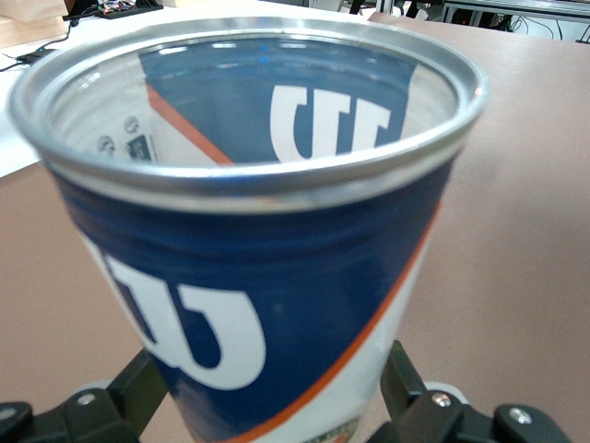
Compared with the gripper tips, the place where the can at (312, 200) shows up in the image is higher.
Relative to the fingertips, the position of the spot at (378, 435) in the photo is lower.
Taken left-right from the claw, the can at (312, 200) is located 0.5 in right.
